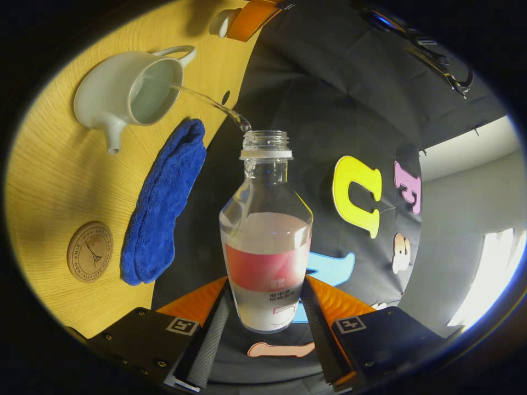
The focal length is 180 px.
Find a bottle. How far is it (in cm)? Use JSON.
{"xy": [265, 214], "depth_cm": 8.9}
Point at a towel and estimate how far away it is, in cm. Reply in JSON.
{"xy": [147, 246], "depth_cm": 23.8}
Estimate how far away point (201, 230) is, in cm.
47.5
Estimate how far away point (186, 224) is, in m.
0.47
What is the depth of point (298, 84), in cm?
55.3
